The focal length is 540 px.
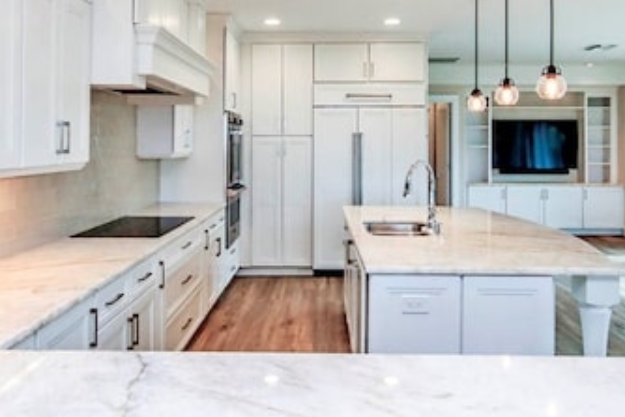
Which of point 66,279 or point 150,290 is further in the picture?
point 150,290

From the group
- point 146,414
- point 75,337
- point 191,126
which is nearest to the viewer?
point 146,414

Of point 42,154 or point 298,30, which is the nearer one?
point 42,154

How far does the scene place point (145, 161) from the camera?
4.46 meters

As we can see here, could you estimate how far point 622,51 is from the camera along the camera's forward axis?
671 cm

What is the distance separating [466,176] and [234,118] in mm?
4559

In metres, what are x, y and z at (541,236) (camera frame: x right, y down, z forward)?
(1.29, 0.14, 3.10)

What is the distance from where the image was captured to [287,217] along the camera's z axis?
223 inches

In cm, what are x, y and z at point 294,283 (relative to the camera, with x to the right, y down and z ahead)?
(-18, 71, 546)

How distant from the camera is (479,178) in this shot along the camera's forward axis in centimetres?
848

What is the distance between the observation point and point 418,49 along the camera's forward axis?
549cm

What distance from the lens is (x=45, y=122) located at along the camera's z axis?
7.41 feet

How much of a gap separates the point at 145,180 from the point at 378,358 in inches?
138

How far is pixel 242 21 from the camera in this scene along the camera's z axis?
197 inches

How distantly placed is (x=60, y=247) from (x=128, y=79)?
90 cm

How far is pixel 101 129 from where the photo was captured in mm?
3535

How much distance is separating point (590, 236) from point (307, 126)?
208 inches

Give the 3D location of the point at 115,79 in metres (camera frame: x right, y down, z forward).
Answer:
(-1.01, -0.67, 2.72)

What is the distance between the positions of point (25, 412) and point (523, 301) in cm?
203

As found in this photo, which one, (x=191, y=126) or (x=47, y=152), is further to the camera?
(x=191, y=126)

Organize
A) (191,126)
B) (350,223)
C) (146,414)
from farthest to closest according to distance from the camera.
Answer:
(191,126) → (350,223) → (146,414)

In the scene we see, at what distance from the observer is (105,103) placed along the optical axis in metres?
3.56

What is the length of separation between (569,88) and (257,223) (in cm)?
550
